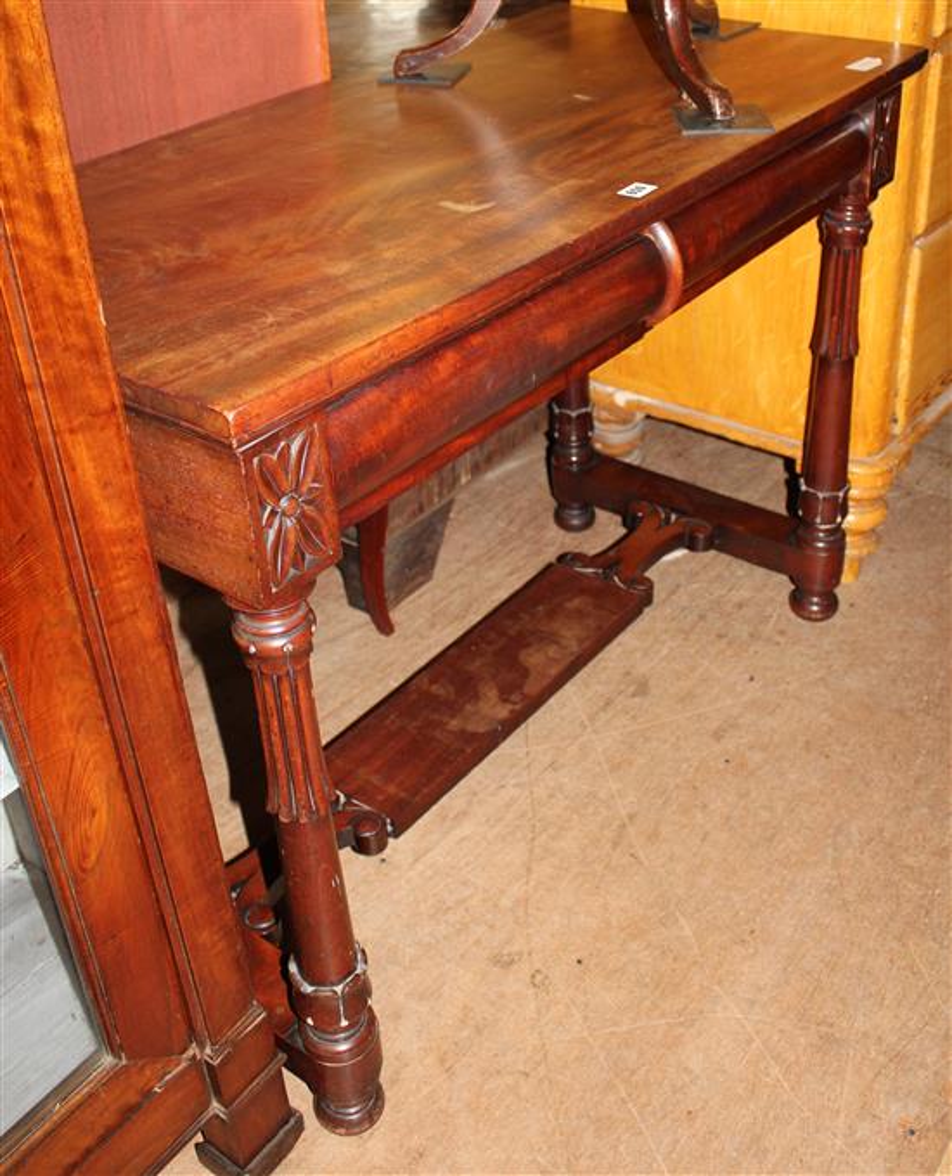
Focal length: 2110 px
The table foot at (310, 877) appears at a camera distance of 228.3 cm.
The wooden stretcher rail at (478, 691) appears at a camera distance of 296.8 cm.
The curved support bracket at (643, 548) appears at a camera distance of 329.1 cm.
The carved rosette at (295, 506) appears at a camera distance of 197.9 cm.
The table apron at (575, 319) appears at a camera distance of 222.1 cm.
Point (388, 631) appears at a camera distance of 331.6 cm.
